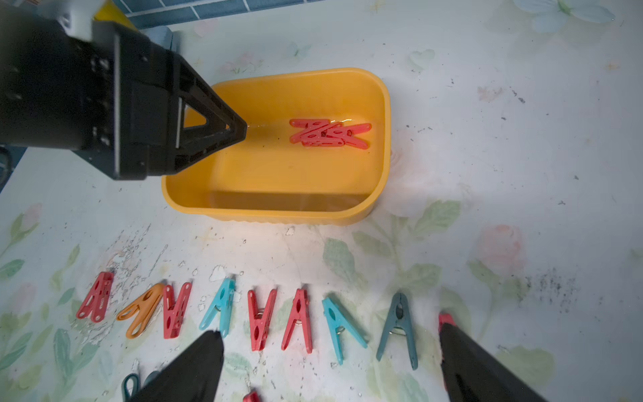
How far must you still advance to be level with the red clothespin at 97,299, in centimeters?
around 14.0 cm
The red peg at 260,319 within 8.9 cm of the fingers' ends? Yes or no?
no
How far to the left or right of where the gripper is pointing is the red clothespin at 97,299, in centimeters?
left 28.6 cm
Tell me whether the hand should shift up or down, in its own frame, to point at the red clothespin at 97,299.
down
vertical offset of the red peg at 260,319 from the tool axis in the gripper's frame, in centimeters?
down 11.3 cm
